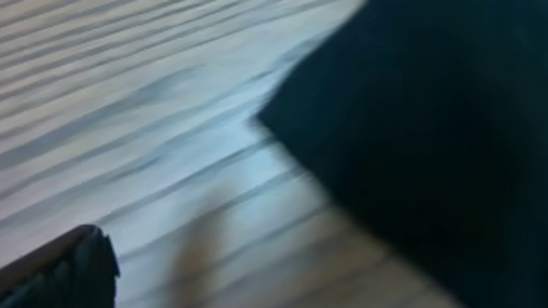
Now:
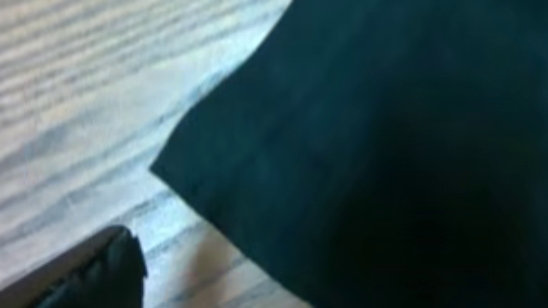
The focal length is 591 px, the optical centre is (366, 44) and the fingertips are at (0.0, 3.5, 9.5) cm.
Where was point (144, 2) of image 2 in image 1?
out of view
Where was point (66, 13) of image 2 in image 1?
out of view
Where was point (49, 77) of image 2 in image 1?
[153, 33]
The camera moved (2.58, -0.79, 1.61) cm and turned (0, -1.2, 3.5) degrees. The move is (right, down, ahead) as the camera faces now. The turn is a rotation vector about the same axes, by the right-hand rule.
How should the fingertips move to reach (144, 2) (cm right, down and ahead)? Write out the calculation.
In image 1: out of view, so can't triangulate
Estimated depth ~ 15.5 cm
Right of the camera = (x - centre x) * depth / focal length = (144 - 366) * 15.5 / 591 = -5.8 cm
Down from the camera = (y - centre y) * depth / focal length = (2 - 44) * 15.5 / 591 = -1.1 cm
From the fingertips = (right, down, depth) - fingertips = (-5.8, -1.1, 15.5) - (0.0, 3.5, 9.5) = (-5.8, -4.6, 6.0) cm
Between the fingers? no
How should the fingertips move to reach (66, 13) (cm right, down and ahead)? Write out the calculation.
In image 1: out of view, so can't triangulate
Estimated depth ~ 15.4 cm
Right of the camera = (x - centre x) * depth / focal length = (66 - 366) * 15.4 / 591 = -7.8 cm
Down from the camera = (y - centre y) * depth / focal length = (13 - 44) * 15.4 / 591 = -0.8 cm
From the fingertips = (right, down, depth) - fingertips = (-7.8, -0.8, 15.4) - (0.0, 3.5, 9.5) = (-7.8, -4.3, 5.9) cm
Between the fingers? no
